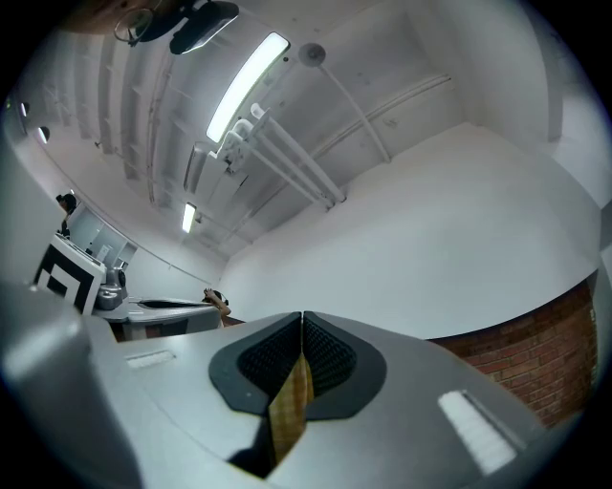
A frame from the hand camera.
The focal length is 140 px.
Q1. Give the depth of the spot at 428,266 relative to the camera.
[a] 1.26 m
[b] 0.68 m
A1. b

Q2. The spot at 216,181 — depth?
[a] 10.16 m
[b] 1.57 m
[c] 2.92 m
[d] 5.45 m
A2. b

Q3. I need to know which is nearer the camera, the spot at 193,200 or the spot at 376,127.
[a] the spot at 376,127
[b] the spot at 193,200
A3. a

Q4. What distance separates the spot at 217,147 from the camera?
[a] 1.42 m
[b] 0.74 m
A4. a

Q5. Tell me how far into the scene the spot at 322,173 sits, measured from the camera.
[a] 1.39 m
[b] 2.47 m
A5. a

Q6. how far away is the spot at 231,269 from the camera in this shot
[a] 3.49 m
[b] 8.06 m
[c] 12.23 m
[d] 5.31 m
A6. a

